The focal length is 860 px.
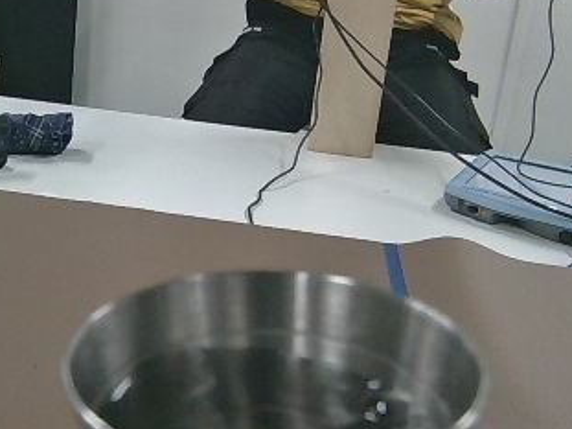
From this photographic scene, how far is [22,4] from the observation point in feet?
7.51

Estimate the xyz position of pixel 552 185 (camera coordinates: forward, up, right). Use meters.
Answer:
(1.100, 0.038, 0.326)

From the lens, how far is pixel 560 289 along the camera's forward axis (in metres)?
0.62

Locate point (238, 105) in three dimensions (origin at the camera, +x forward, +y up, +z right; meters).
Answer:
(1.430, 0.182, -0.080)

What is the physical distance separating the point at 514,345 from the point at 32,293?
0.29 m

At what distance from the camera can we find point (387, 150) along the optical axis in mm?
1312

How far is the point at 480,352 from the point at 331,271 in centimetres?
12.1

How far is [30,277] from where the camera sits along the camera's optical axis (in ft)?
1.72

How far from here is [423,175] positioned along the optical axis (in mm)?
1208

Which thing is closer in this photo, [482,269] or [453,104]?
[482,269]

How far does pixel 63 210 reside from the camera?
0.63 meters

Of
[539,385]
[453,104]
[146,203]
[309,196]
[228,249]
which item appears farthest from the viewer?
[453,104]

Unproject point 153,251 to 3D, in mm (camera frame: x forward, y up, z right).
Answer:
(586, -26, -91)

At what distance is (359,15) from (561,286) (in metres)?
0.66

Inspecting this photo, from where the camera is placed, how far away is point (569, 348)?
0.54 metres

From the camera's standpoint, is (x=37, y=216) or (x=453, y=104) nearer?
(x=37, y=216)

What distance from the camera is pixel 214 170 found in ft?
3.68

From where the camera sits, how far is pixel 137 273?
55.1 centimetres

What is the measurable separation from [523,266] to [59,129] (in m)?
0.65

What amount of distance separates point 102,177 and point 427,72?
0.71m

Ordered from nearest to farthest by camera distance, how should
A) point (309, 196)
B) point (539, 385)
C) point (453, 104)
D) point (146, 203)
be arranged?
point (539, 385), point (146, 203), point (309, 196), point (453, 104)

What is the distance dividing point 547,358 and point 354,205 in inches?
21.51
